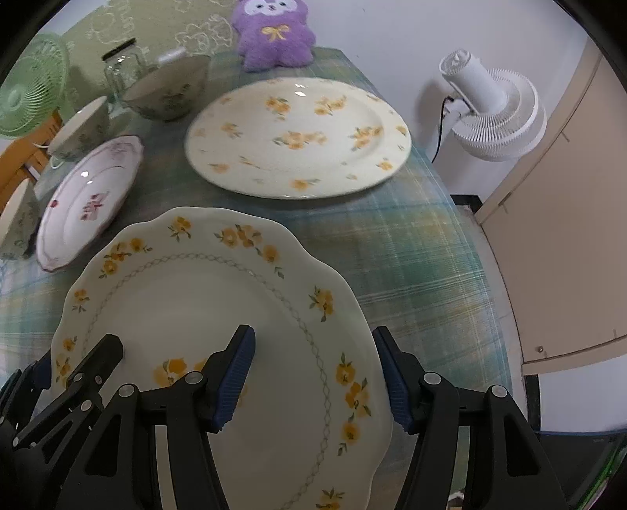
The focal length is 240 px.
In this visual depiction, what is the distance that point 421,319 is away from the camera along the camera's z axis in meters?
0.15

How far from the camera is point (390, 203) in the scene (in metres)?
0.19

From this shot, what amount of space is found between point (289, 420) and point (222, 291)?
0.08 metres

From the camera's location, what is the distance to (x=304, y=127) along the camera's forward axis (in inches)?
8.63

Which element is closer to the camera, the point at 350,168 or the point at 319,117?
the point at 350,168

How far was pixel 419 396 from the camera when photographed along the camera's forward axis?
6.8 centimetres

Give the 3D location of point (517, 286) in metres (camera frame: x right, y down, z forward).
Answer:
(0.983, 0.088, 0.846)

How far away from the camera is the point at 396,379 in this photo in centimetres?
7.9

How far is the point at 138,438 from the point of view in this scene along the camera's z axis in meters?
0.04

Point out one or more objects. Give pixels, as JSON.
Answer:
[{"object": "purple plush toy", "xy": [274, 31]}, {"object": "white fan", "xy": [493, 114]}]

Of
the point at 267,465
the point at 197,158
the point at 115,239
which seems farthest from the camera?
the point at 197,158

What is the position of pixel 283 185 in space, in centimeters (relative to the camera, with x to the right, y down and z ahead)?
(-1.9, -5.4, 15.0)

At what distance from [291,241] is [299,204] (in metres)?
0.08

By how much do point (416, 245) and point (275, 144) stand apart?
157 millimetres

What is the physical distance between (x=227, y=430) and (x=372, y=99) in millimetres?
311

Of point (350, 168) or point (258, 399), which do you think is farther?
point (350, 168)

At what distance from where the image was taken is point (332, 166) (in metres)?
0.19

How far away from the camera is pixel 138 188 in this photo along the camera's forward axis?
193 millimetres
